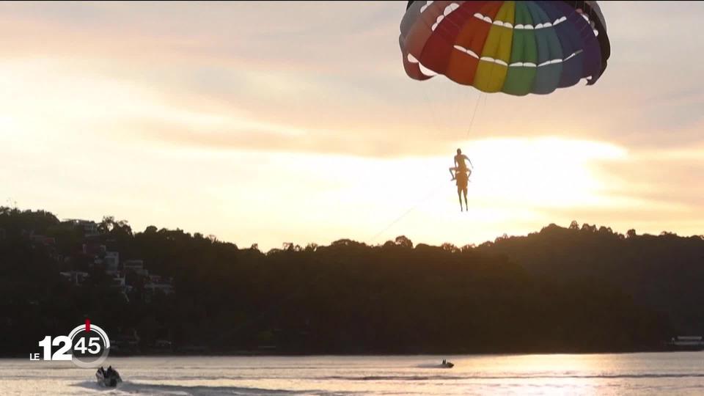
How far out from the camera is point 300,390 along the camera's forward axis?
6412 cm

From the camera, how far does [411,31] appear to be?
31.9 meters

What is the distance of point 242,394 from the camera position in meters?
60.5

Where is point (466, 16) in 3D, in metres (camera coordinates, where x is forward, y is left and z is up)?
(32.34, -2.84, 4.53)

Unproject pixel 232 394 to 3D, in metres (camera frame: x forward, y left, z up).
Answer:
(59.44, 5.49, -9.02)

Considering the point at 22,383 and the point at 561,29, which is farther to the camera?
the point at 22,383

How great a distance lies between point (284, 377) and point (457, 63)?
47.1 m

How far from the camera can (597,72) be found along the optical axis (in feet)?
105

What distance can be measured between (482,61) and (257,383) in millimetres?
40896

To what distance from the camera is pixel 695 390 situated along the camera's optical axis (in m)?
68.1

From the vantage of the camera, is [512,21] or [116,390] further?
[116,390]

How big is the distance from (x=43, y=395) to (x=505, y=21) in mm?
36536

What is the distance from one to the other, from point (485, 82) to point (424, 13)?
272 cm

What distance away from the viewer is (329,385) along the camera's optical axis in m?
68.9

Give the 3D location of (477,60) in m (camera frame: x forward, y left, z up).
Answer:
(32.91, -3.17, 3.49)

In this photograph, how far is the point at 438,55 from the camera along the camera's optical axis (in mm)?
32750

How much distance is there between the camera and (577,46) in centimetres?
3195

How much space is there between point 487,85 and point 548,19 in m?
2.36

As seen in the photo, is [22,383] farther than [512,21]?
Yes

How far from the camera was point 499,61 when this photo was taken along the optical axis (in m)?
32.7

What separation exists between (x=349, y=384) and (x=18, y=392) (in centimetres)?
1752
